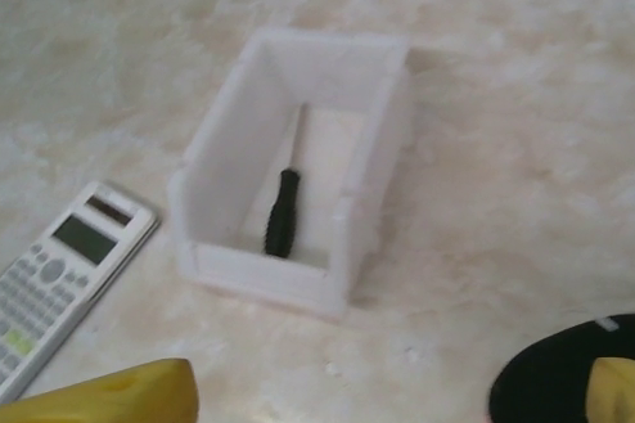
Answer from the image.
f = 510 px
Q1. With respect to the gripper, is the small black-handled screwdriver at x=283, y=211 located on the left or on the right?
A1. left

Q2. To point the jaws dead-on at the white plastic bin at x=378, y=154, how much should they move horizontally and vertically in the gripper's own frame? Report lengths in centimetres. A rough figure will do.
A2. left 1, down 4

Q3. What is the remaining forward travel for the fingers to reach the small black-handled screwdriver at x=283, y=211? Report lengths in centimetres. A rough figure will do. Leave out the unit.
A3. 25

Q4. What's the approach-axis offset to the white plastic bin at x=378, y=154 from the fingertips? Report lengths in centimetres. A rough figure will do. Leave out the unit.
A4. 23

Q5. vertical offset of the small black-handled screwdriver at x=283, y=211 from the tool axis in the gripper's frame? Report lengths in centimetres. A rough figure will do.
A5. down 10

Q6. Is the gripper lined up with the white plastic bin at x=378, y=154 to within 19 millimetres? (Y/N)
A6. N

